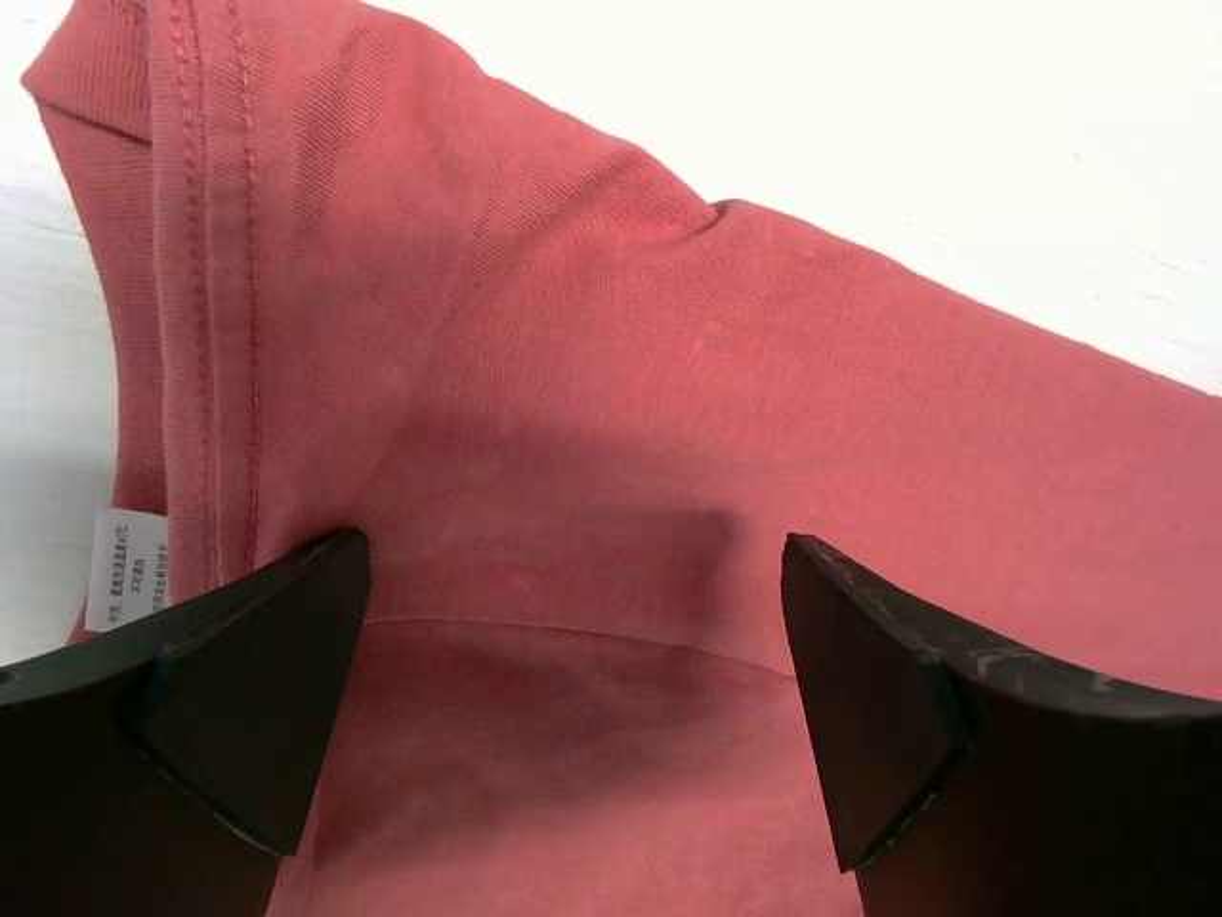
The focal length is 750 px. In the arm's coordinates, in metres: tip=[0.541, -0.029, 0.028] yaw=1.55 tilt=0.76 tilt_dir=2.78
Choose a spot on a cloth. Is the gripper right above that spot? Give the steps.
Cloth: at (631, 383)
Going straight down, the gripper lands at: (557, 536)
Error right in the picture ≈ 0.015 m
Error up in the picture ≈ 0.032 m
Picture right, in the arm's axes = (cos(yaw), sin(yaw)) = (cos(1.55), sin(1.55)) = (0.021, 1.000)
Picture up, in the arm's axes = (-sin(yaw), cos(yaw)) = (-1.000, 0.021)
Move = error right × picture right + error up × picture up = 0.015 × (0.021, 1.000) + 0.032 × (-1.000, 0.021) = (-0.032, 0.016) m
Goal = tip + move = (0.541, -0.029) + (-0.032, 0.016) = (0.509, -0.013) m
Distance to move = √((-0.032)² + 0.016²) = 0.036 m
Lined up (within 0.02 m)? 0.036 ≥ 0.02, so no
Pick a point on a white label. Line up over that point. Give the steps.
White label: at (130, 568)
Going straight down, the gripper lands at: (557, 536)
Error right in the picture ≈ -0.079 m
Error up in the picture ≈ 0.002 m
Picture right, in the arm's axes = (cos(yaw), sin(yaw)) = (cos(1.55), sin(1.55)) = (0.021, 1.000)
Picture up, in the arm's axes = (-sin(yaw), cos(yaw)) = (-1.000, 0.021)
Move = error right × picture right + error up × picture up = -0.079 × (0.021, 1.000) + 0.002 × (-1.000, 0.021) = (-0.004, -0.079) m
Goal = tip + move = (0.541, -0.029) + (-0.004, -0.079) = (0.537, -0.108) m
Distance to move = √((-0.004)² + (-0.079)²) = 0.079 m
Lined up to begin with (within 0.02 m)? 0.079 ≥ 0.02, so no
